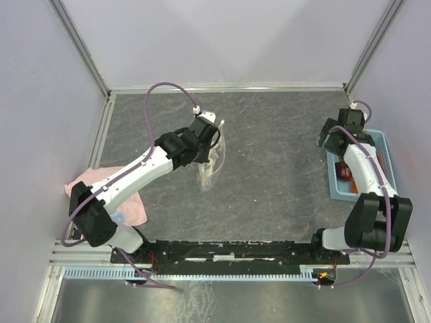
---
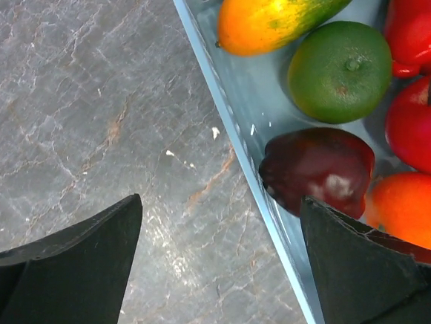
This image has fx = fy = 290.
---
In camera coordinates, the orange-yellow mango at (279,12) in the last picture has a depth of 0.195 meters.
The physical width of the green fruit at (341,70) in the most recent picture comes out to 0.072 meters.
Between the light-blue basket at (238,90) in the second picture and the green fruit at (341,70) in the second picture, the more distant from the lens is the light-blue basket.
